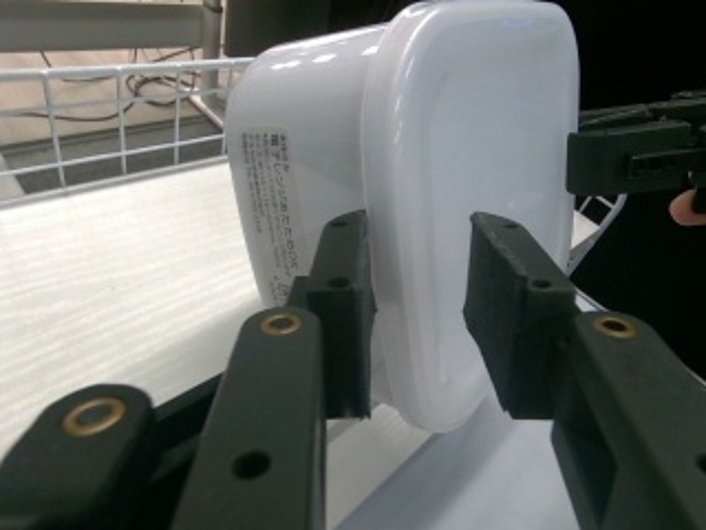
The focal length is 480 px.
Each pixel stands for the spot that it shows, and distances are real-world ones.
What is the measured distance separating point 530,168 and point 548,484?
319 mm

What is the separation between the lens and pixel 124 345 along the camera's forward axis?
1.254ft

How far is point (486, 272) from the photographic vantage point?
0.321 feet

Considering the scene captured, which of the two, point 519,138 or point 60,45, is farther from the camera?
point 60,45

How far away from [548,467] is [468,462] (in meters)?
0.076

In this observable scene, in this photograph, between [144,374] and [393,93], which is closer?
[393,93]

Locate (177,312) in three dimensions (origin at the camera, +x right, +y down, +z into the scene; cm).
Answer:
(-14.7, 4.0, 41.5)

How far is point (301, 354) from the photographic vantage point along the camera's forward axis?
6.7cm

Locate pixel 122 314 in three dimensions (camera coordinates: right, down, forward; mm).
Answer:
(-186, 40, 402)

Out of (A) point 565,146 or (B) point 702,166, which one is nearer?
(B) point 702,166

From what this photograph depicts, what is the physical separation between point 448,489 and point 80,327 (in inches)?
12.25

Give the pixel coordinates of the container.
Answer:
(451, 144)

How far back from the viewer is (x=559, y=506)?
0.378 metres

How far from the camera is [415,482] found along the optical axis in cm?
36.5

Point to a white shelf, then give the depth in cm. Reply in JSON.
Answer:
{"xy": [62, 274], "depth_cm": 41.5}

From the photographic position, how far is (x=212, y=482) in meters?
0.047

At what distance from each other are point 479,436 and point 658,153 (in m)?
0.308

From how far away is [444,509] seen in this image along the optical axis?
35.5 cm

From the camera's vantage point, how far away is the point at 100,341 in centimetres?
37.9
